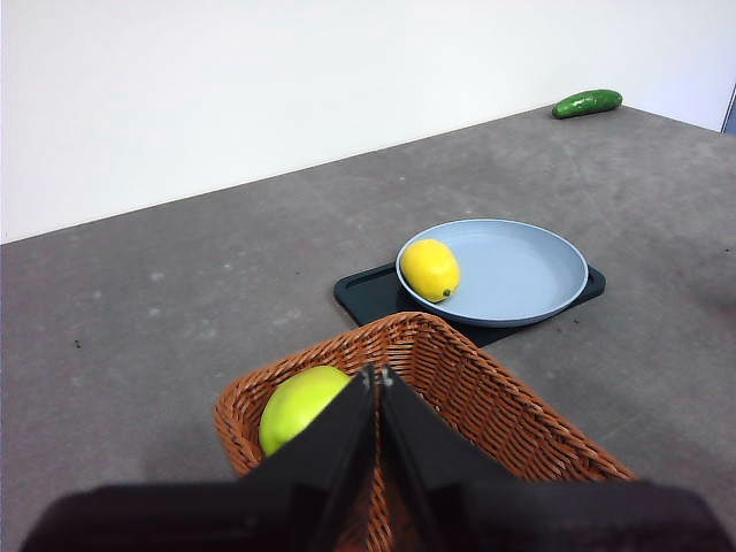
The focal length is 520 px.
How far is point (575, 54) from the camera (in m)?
1.024
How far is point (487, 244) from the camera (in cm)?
64.7
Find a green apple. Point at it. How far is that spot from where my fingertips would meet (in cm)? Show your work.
Where the fingertips would meet: at (380, 402), depth ≈ 12.3 cm
Green apple: at (307, 391), depth ≈ 34.6 cm
Ahead = object depth - fingertip depth = 34.6 - 12.3 = 22.3 cm
Right of the fingertips ≈ -4.7 cm
Down from the fingertips ≈ 4.7 cm
Total distance = sqrt(ahead^2 + right^2 + down^2) = sqrt(22.3^2 + (-4.7)^2 + 4.7^2) = 23.3 cm
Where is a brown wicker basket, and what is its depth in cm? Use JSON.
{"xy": [487, 403], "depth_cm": 38.5}
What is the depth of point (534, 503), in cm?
5.4
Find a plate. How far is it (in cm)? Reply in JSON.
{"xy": [522, 273], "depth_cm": 59.3}
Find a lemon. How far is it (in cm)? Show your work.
Pixel: (428, 263)
Edges: (416, 242), (447, 297)
Size in the image = sqrt((447 - 416)^2 + (297 - 242)^2) = 63 px
True size ≈ 7.0 cm
Distance = focal length * true size / size in the image = 520 * 7.0 / 63 = 57.8 cm
